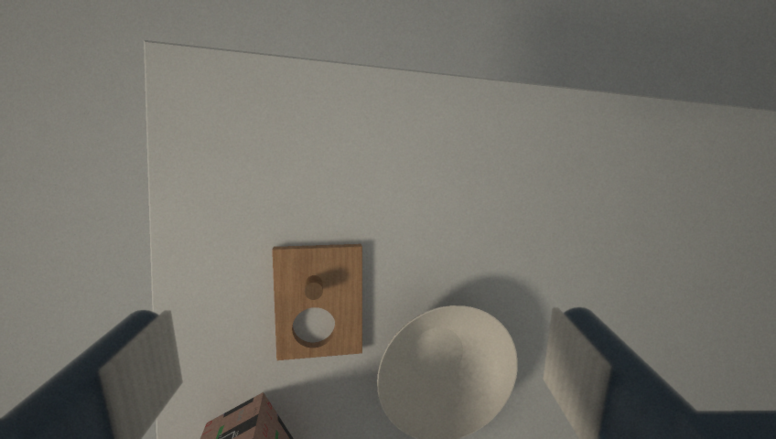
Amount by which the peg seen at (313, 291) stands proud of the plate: 22 millimeters
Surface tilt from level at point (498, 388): 53°
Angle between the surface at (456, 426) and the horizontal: 55°
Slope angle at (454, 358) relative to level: 0°
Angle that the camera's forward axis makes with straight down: 14°
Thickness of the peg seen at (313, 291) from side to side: 17 millimeters
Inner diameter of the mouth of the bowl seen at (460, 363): 145 millimeters
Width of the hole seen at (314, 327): 43 millimeters
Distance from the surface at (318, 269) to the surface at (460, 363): 196 millimeters
